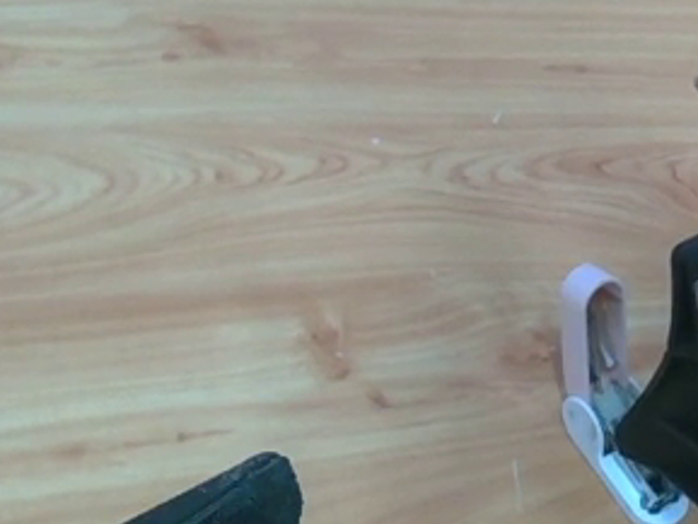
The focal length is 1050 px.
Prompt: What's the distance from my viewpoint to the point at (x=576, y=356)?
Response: 16.0 inches.

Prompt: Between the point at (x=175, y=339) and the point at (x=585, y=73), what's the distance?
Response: 10.2 inches.

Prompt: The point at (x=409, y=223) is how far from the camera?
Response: 19.2 inches.

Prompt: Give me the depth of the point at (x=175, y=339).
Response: 17.5 inches.

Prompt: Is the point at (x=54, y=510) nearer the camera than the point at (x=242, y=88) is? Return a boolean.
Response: True

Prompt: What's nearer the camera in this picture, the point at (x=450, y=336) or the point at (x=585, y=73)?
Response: The point at (x=450, y=336).

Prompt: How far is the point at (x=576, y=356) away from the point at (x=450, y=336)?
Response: 2.6 inches.

